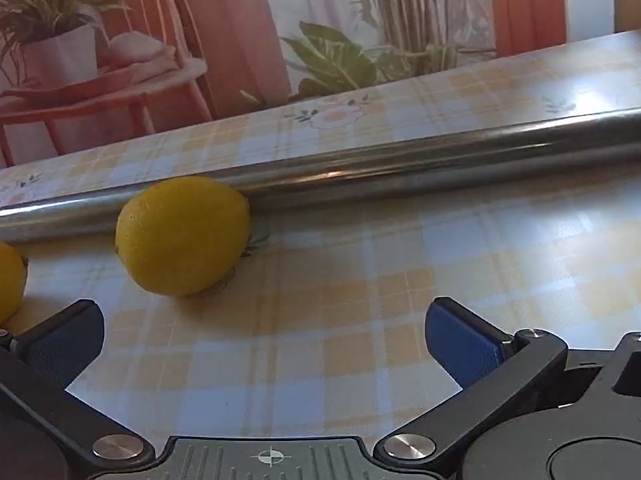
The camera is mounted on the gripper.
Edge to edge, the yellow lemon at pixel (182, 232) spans 60 mm.
